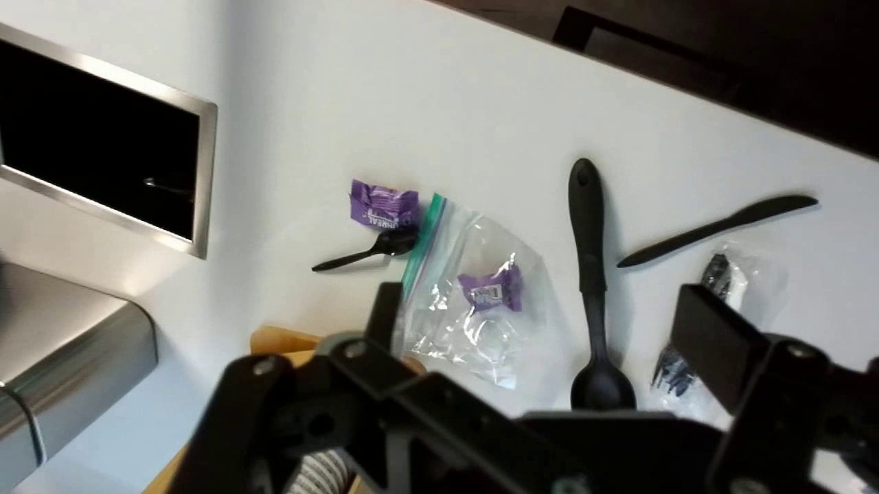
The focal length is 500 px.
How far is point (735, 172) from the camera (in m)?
0.41
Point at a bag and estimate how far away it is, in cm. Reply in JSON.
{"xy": [478, 336], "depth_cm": 50.3}
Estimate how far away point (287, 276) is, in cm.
57.6
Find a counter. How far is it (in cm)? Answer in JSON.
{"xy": [329, 89], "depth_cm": 47.1}
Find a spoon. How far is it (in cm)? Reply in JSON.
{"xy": [592, 278], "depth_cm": 44.8}
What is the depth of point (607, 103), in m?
0.42
